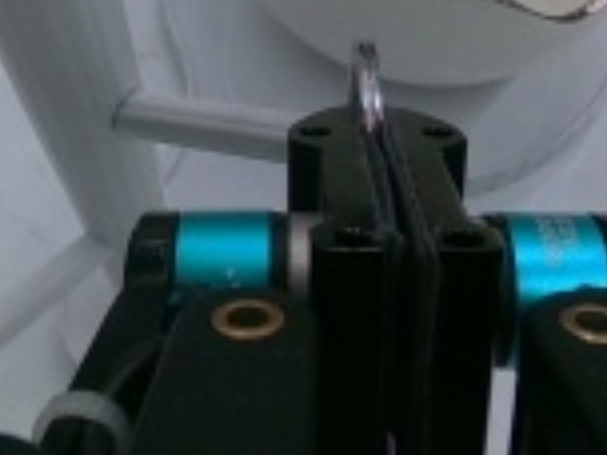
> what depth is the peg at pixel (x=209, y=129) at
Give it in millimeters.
118 mm
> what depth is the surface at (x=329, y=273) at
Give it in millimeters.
84 mm
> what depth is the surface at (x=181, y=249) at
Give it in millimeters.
91 mm
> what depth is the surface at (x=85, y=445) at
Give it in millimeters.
68 mm
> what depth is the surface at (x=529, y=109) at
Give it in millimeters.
283 mm
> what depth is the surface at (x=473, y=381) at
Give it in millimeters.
87 mm
